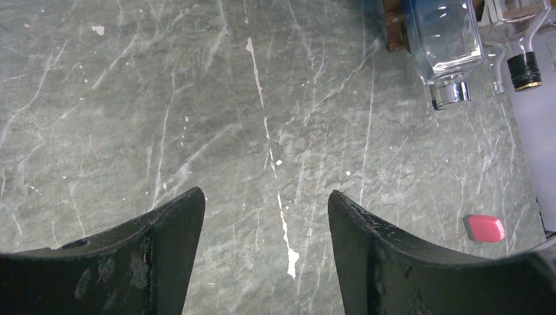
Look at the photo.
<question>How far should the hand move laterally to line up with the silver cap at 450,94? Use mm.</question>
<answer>197 mm to the right.</answer>
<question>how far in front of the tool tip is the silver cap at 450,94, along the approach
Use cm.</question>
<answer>17.3 cm.</answer>
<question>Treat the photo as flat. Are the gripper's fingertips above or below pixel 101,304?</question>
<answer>Above.</answer>
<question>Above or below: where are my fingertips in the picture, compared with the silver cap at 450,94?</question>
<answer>Below.</answer>
